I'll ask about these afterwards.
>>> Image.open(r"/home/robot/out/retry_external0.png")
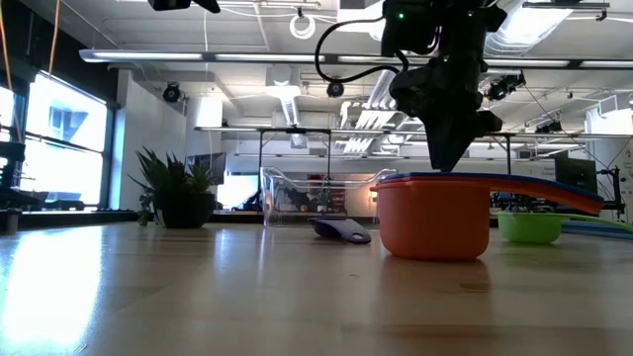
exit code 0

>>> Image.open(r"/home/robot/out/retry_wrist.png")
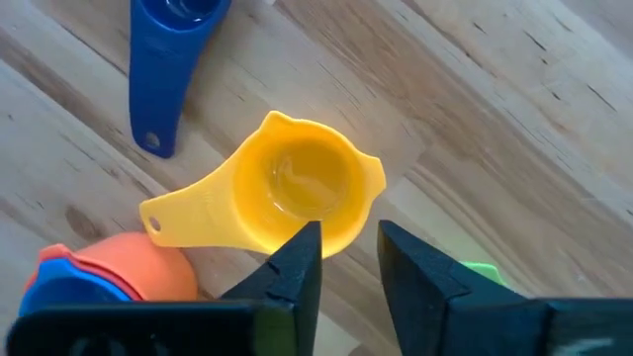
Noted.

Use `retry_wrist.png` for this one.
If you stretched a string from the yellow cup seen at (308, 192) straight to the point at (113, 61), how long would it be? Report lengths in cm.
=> 14.6
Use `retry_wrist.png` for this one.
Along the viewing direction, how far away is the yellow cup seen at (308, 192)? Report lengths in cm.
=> 19.7
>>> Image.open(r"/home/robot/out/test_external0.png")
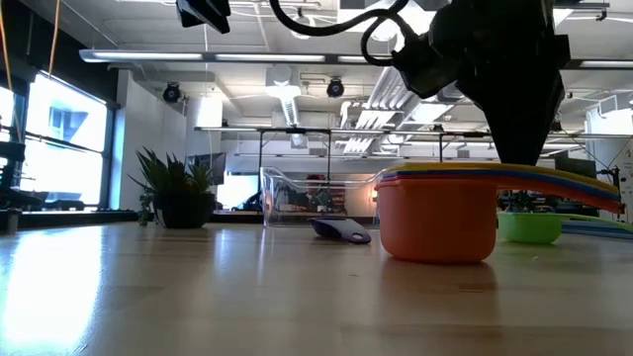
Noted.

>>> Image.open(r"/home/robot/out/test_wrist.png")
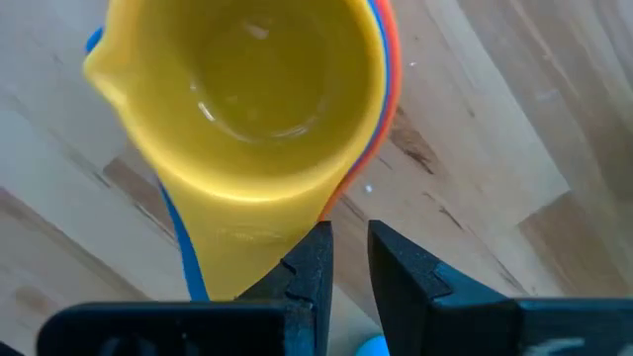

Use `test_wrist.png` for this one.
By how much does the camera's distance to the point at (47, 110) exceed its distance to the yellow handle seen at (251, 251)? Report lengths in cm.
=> 4.4
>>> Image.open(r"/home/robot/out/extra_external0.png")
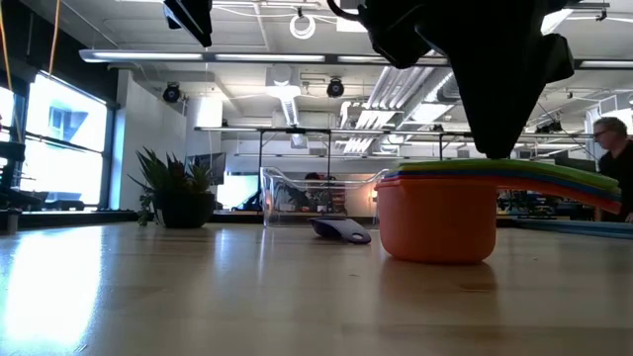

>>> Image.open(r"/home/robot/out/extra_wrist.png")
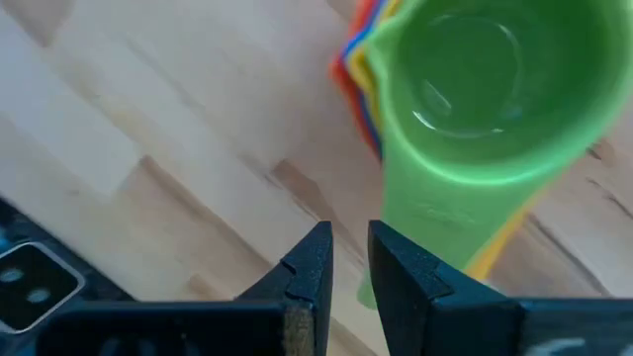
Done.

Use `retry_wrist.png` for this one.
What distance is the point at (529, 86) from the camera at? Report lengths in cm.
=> 17.1
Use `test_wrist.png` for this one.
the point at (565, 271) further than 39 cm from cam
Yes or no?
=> No
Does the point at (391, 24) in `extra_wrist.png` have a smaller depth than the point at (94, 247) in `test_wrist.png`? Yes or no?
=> Yes
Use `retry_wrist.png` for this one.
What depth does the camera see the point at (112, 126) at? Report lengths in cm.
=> 20.7
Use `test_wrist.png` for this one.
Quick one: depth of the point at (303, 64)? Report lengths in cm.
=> 13.5
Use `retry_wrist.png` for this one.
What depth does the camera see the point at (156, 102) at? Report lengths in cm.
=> 18.2
